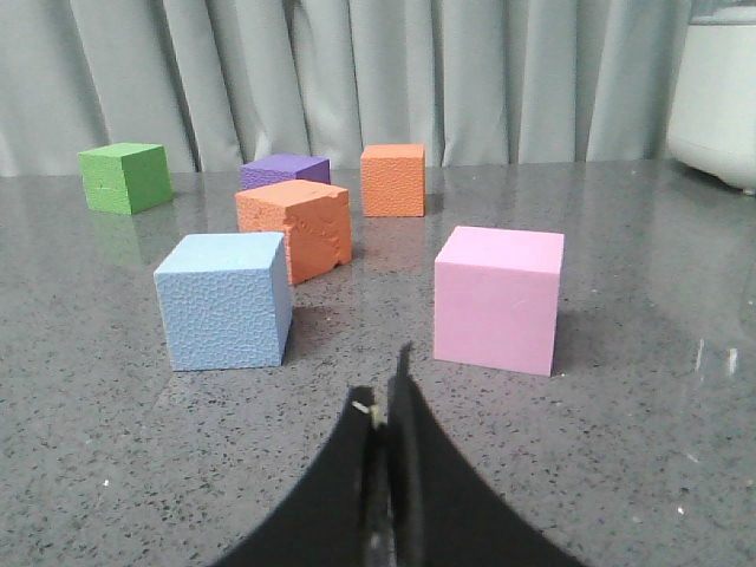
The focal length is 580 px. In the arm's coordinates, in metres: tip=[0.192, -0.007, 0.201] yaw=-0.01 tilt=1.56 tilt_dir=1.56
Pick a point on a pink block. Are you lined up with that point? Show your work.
Pink block: pixel (497, 277)
Where the gripper would land if lowered straight down: below the image
Gap right in the image ≈ 0.055 m
Gap up in the image ≈ 0.174 m
Image right, in the arm's axes = (cos(yaw), sin(yaw)) = (cos(-0.01), sin(-0.01)) = (1.000, -0.010)
Image up, in the arm's axes = (-sin(yaw), cos(yaw)) = (0.010, 1.000)
Move = gap right × image right + gap up × image up = 0.055 × (1.000, -0.010) + 0.174 × (0.010, 1.000) = (0.057, 0.173) m
Target = tip + move = (0.192, -0.007) + (0.057, 0.173) = (0.249, 0.166) m
Distance to move = √(0.057² + 0.173²) = 0.182 m
Lined up (within 0.02 m)? 0.182 ≥ 0.02, so no
